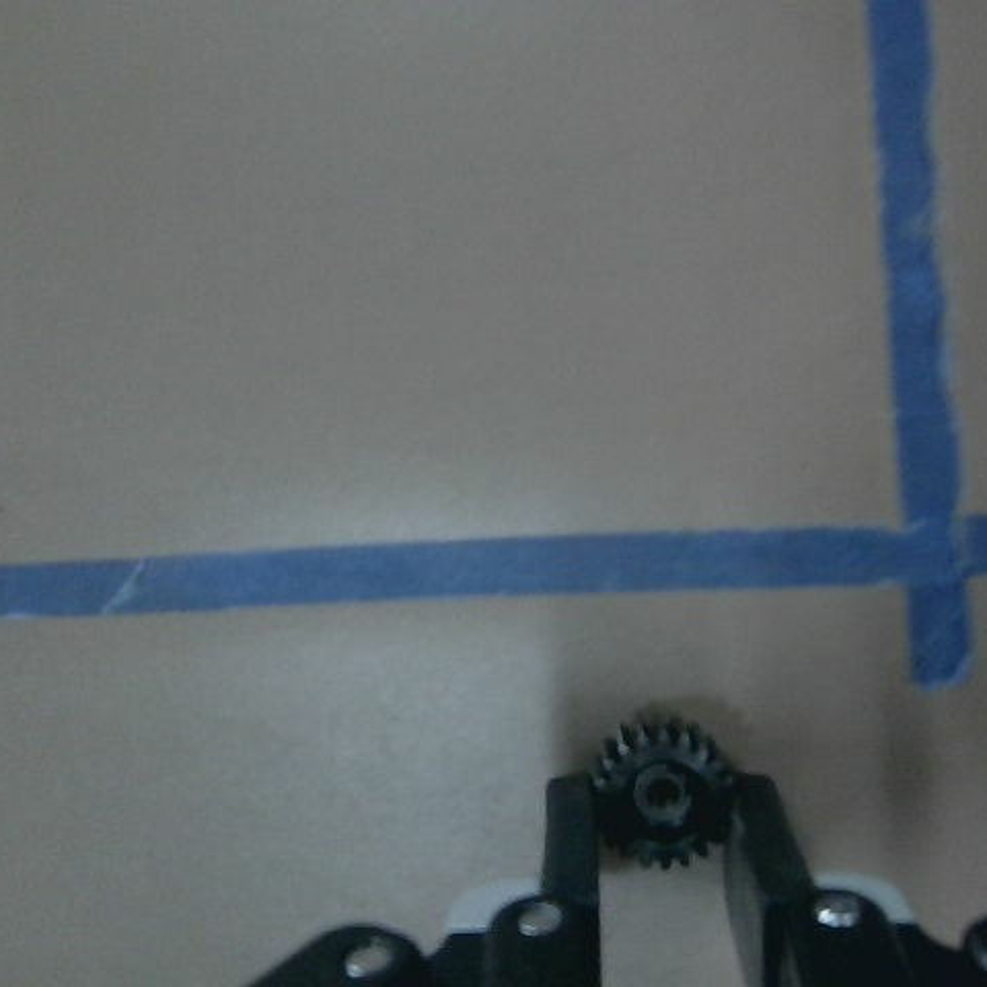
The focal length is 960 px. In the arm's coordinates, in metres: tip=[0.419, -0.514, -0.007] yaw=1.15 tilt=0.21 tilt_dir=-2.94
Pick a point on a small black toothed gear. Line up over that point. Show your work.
Small black toothed gear: at (663, 786)
Spot straight below the gripper: (658, 840)
Gap right in the picture ≈ 0.001 m
Gap up in the picture ≈ 0.010 m
Picture right, in the arm's axes = (cos(yaw), sin(yaw)) = (cos(1.15), sin(1.15)) = (0.408, 0.913)
Picture up, in the arm's axes = (-sin(yaw), cos(yaw)) = (-0.913, 0.408)
Move = gap right × picture right + gap up × picture up = 0.001 × (0.408, 0.913) + 0.010 × (-0.913, 0.408) = (-0.009, 0.005) m
Goal = tip + move = (0.419, -0.514) + (-0.009, 0.005) = (0.410, -0.509) m
Distance to move = √((-0.009)² + 0.005²) = 0.010 m
Lined up to begin with (within 0.02 m)? 0.010 < 0.02, so yes
